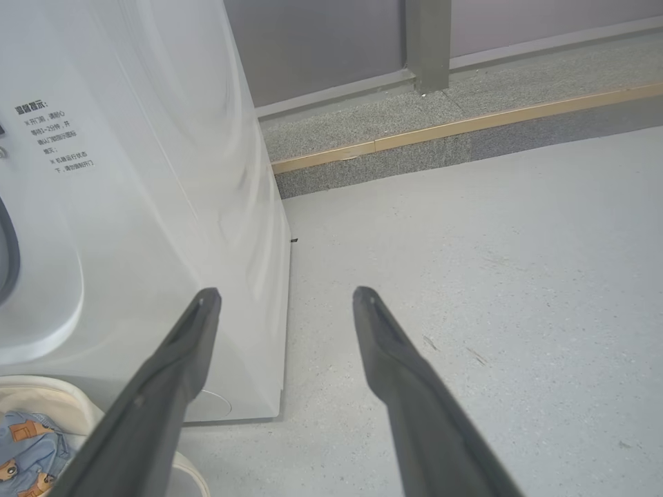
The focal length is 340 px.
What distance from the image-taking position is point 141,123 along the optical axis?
230 millimetres

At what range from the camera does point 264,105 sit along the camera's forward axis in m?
1.097

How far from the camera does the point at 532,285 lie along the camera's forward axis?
23.92 inches

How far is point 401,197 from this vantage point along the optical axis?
87.0cm

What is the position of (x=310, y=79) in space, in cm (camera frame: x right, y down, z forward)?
(-7.0, -55.0, 110.3)

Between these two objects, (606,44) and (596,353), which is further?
(606,44)

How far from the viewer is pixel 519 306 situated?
0.580 m

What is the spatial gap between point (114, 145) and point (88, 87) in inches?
1.43

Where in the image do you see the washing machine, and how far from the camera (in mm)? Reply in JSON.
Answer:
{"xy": [159, 173], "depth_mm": 245}

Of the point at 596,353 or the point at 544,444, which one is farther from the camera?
the point at 596,353

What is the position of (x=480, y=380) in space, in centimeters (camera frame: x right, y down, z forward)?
(20.3, 18.3, 49.8)

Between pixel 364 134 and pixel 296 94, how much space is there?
348 millimetres

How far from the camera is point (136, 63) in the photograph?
9.06 inches

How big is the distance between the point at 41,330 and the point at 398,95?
3.472 feet

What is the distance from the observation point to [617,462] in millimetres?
403

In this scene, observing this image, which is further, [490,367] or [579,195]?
[579,195]

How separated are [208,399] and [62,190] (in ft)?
1.026

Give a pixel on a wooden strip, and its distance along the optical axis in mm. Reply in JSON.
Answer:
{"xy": [468, 124], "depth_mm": 881}

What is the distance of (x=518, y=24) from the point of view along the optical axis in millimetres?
1023
